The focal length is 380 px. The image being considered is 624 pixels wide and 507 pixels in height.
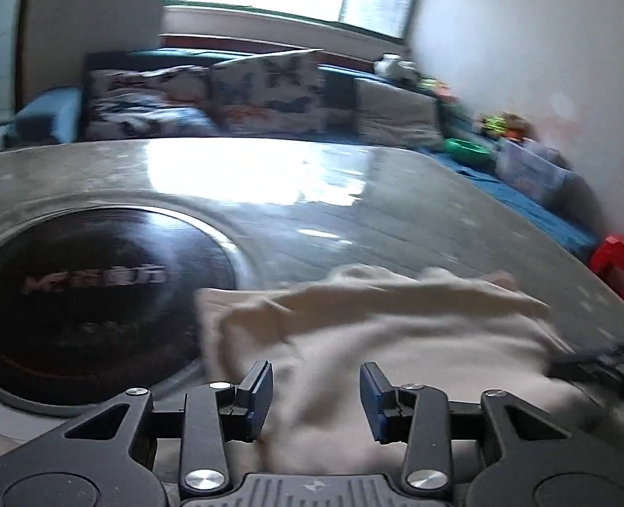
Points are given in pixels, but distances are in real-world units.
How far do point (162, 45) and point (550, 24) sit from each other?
8.033ft

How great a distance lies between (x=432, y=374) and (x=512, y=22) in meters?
2.85

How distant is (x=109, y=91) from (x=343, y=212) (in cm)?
170.9

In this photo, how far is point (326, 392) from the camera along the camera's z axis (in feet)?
0.60

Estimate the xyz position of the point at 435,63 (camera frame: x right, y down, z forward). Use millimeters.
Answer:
(1019, -1601, 2805)

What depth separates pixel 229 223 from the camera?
357 mm

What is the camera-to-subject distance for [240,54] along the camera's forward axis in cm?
204.8

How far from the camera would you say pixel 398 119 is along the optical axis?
2291 mm

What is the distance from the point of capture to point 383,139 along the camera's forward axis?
219.4 cm

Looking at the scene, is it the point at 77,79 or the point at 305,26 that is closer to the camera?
the point at 77,79

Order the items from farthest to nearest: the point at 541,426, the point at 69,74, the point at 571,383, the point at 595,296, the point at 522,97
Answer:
the point at 522,97
the point at 69,74
the point at 595,296
the point at 571,383
the point at 541,426

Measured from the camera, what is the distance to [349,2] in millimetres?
2712

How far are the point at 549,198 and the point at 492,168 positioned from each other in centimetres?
46.0

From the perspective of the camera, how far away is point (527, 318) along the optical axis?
26.8 centimetres

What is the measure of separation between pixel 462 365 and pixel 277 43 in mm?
2725

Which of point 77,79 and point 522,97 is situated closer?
point 77,79

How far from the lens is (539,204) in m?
1.84

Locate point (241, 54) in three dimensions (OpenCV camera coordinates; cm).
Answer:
(-42.3, -120.2, 204.8)

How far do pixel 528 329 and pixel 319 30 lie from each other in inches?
118.26

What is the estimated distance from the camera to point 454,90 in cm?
267.1

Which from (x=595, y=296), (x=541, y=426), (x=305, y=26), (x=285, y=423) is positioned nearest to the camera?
(x=541, y=426)

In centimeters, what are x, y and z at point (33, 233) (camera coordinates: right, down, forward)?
(-26.1, -2.3, 28.9)

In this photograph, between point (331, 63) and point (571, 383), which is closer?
point (571, 383)
